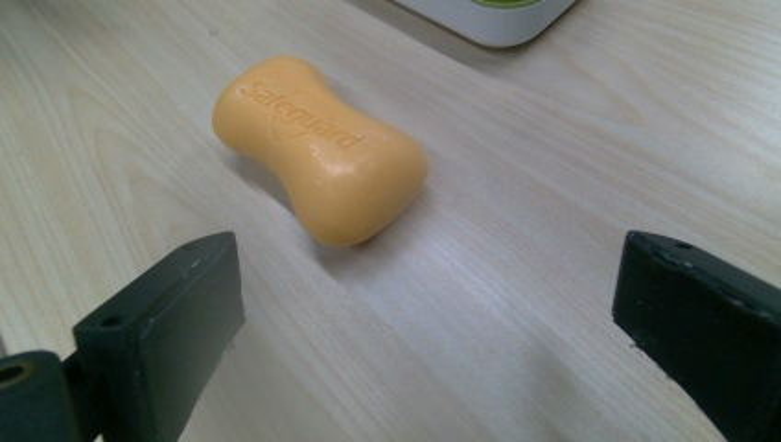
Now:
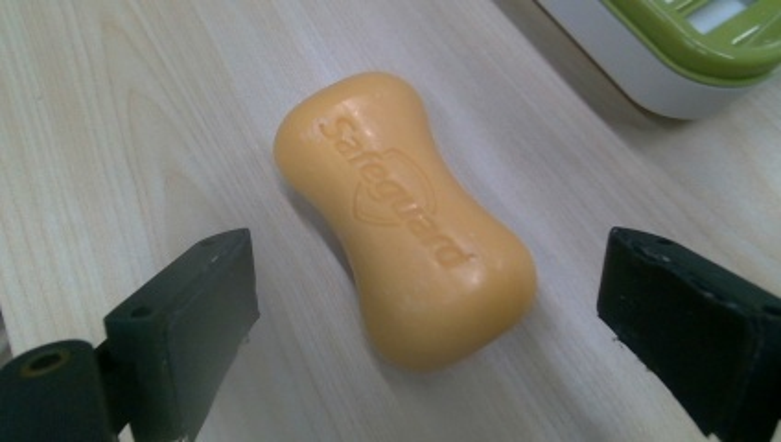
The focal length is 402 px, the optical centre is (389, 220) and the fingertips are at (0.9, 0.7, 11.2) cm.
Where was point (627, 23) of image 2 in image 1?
out of view
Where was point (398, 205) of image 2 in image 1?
[304, 121]
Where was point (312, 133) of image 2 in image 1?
[235, 96]
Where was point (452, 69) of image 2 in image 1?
[345, 59]
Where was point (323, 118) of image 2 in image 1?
[242, 85]
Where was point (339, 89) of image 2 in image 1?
[251, 70]
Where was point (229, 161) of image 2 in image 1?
[182, 157]
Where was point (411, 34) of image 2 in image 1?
[310, 45]
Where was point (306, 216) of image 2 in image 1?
[249, 178]
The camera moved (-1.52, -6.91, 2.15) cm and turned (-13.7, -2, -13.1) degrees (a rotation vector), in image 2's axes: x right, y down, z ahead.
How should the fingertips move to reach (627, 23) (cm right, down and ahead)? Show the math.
Match in image 1: out of view, so can't triangulate
Depth ≈ 12.1 cm
Right of the camera = (x - centre x) * depth / focal length = (627 - 389) * 12.1 / 402 = 7.2 cm
Down from the camera = (y - centre y) * depth / focal length = (23 - 220) * 12.1 / 402 = -5.9 cm
Offset = (right, down, depth) - fingertips = (7.2, -5.9, 12.1) - (0.9, 0.7, 11.2) = (6.3, -6.6, 0.9) cm
Between the fingers? no
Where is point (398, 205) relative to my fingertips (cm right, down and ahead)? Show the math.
Match in image 1: (304, 121)
Lens distortion: small
Corrected for the turn = (304, 121) rotated by (13.7, 2, 13.1) degrees = (349, -5)
Parallax in y = -5 - 205 = -210 px
Pixels from centre = -5 - 220 = -225 px
Depth = (focal length * move down - pixels from centre * move ahead) / parallax = (402 * (-6.91) - (-225) * 2.15) / (-210) = (-2777.82 - (-483.75)) / (-210) = -2294.07 / (-210) = 10.9 cm
Right of the camera = (x - centre x) * depth / focal length = (398 - 389) * 10.9 / 402 = 0.2 cm
Down from the camera = (y - centre y) * depth / focal length = (205 - 220) * 10.9 / 402 = -0.4 cm
Offset = (right, down, depth) - fingertips = (0.2, -0.4, 10.9) - (0.9, 0.7, 11.2) = (-0.7, -1.1, -0.3) cm
Between the fingers? maybe
